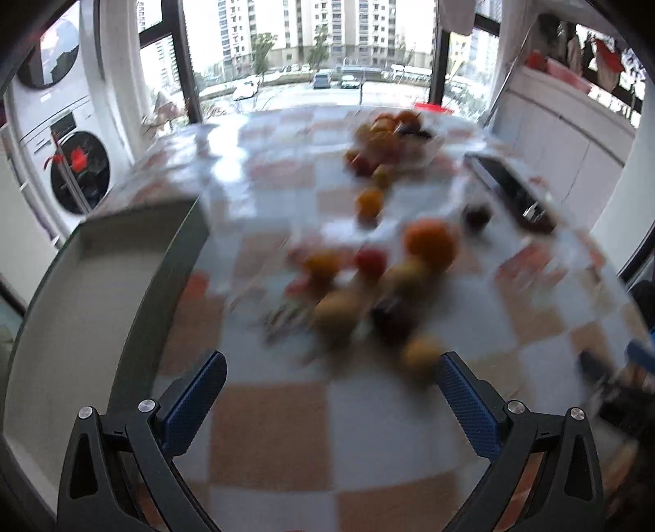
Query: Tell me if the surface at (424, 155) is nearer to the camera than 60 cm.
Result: yes
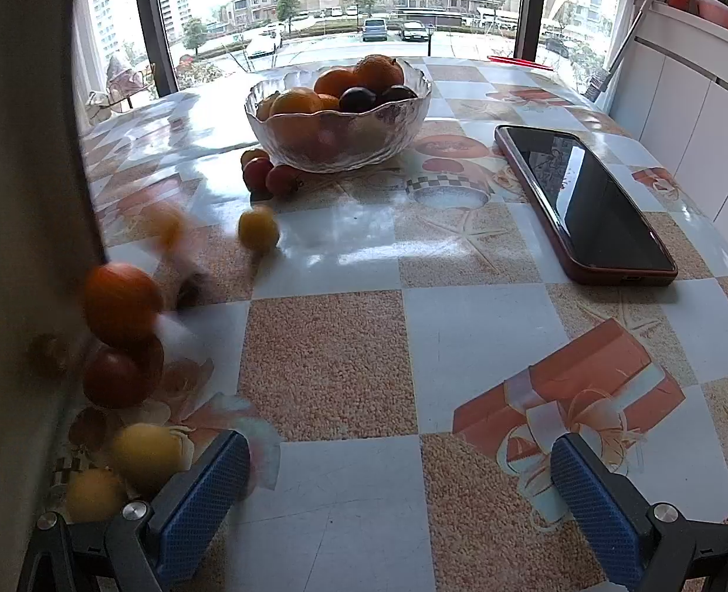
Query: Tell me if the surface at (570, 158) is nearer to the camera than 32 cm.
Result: yes
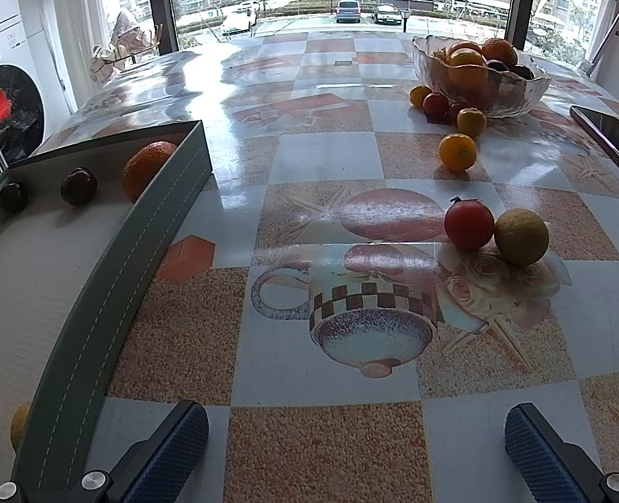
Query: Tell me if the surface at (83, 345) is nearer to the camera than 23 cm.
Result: yes
